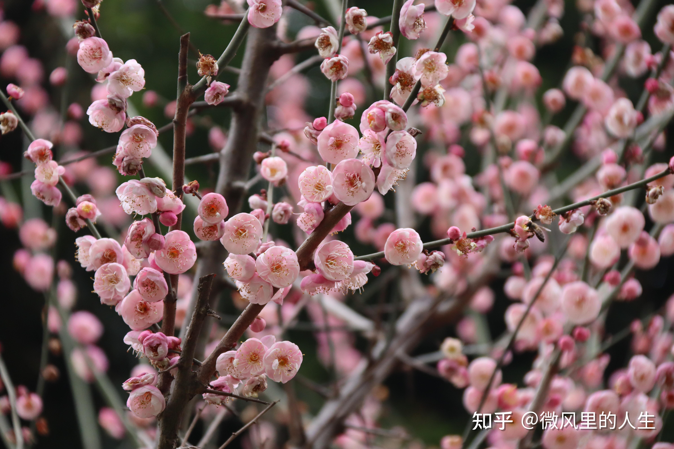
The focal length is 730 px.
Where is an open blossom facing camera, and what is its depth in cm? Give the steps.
Position in the image: (352, 181)
Edge pixels: (352, 159), (354, 205)
Size in the image = √((354 − 352)² + (205 − 159)²) = 46 px
Real size ≈ 2.2 cm
Depth = focal length × real size ÷ size in the image = 730 × 2.2 ÷ 46 = 34.9 cm
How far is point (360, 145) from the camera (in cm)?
36.2
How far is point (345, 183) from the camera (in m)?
0.351
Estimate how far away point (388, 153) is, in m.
0.351
